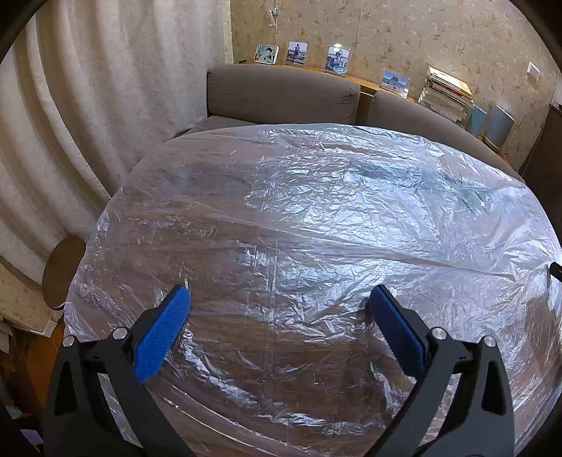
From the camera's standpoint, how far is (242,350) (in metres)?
0.086

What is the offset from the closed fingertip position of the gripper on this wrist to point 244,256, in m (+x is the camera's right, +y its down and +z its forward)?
(-0.018, -0.021, -0.016)

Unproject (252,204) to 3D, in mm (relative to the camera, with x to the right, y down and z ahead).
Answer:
(-17, -16, 137)

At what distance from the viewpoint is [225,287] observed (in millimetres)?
104

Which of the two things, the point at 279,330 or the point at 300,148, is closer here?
the point at 279,330

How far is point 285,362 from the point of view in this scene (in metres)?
0.083

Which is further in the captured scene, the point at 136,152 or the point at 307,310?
the point at 136,152

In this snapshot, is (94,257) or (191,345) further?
(94,257)

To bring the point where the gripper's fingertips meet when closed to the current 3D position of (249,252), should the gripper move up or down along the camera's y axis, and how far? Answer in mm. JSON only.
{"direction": "up", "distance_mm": 23}

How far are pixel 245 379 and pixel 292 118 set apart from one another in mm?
1110

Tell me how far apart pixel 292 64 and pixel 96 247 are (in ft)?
4.308

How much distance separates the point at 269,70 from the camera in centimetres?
90.0

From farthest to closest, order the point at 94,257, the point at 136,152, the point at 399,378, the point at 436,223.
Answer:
the point at 136,152 > the point at 436,223 > the point at 94,257 > the point at 399,378

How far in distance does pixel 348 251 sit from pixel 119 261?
138mm

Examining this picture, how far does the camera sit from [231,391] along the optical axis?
0.074 meters

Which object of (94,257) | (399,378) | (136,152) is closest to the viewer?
(399,378)

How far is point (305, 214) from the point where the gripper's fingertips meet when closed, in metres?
0.047

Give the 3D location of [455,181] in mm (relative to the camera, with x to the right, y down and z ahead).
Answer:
(185, -51, 168)

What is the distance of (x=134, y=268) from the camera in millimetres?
105

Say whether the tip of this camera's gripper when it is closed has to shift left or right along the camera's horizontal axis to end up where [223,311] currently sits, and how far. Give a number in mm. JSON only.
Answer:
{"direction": "left", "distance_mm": 26}

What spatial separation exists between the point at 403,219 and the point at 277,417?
0.141m

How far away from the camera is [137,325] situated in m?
0.066

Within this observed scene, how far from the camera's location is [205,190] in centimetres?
14.4

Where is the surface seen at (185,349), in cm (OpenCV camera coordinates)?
(-4.3, 5.5, 8.4)

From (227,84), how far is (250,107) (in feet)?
0.740

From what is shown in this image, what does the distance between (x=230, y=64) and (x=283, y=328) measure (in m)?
1.409

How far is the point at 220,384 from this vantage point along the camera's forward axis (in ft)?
0.249
